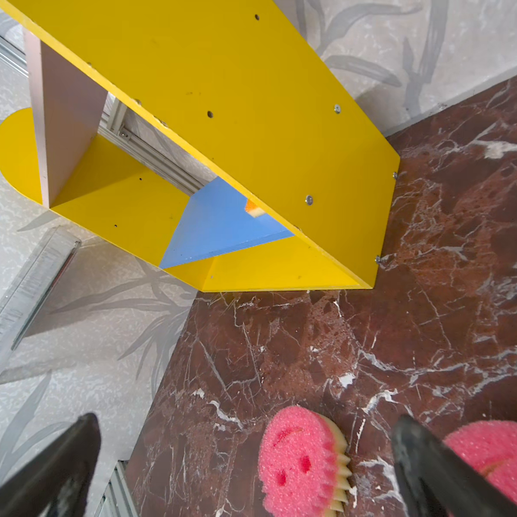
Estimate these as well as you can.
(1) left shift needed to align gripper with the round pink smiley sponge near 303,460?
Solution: No
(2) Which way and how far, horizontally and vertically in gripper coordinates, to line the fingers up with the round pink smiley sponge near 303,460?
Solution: You'd move 0.066 m to the right and 0.224 m down.
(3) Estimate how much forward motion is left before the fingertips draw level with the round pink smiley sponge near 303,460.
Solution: 0.121 m ahead.
